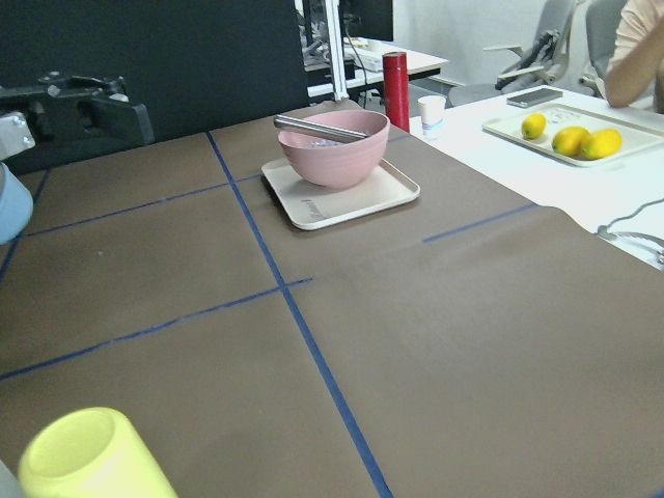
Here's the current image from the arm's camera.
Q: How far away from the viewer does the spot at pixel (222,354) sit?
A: Roughly 53.2 cm from the viewpoint.
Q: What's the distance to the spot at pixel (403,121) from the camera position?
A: Around 125.9 cm.
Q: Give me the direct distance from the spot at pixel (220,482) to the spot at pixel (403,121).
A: Straight line: 104.5 cm.
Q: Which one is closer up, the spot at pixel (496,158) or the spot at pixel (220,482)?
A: The spot at pixel (220,482) is nearer the lens.
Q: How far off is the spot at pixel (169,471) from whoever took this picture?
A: I'd estimate 41.5 cm.
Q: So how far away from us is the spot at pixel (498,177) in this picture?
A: About 102.9 cm from the camera.
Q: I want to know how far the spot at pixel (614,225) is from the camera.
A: Roughly 81.8 cm from the viewpoint.
